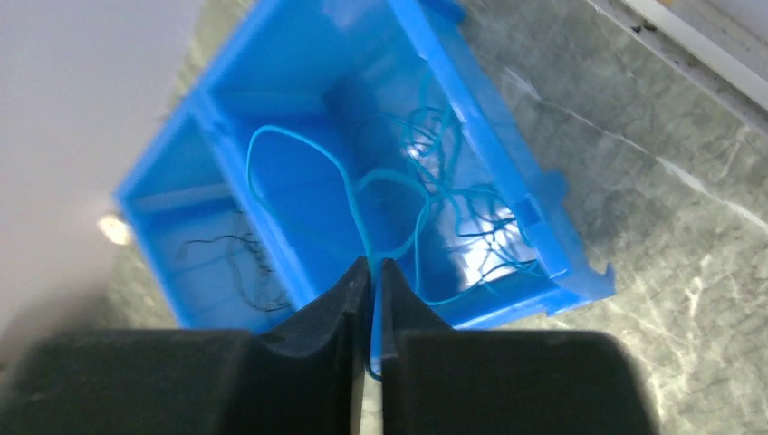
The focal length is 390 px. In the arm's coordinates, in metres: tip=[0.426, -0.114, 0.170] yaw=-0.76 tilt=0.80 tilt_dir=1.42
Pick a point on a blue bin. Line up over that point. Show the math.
Blue bin: at (329, 68)
Where the gripper would land: (497, 195)
Error right in the image ≈ -0.127 m
Error up in the image ≈ 0.092 m
Image right, in the arm's axes = (cos(yaw), sin(yaw)) = (cos(-0.76), sin(-0.76)) = (0.725, -0.689)
Image up, in the arm's axes = (-sin(yaw), cos(yaw)) = (0.689, 0.725)
Move = error right × image right + error up × image up = -0.127 × (0.725, -0.689) + 0.092 × (0.689, 0.725) = (-0.029, 0.154) m
Target = tip + move = (0.426, -0.114) + (-0.029, 0.154) = (0.397, 0.040) m
Length of the move = √((-0.029)² + 0.154²) = 0.157 m
Lined up before the move (within 0.02 m)? 0.157 ≥ 0.02, so no
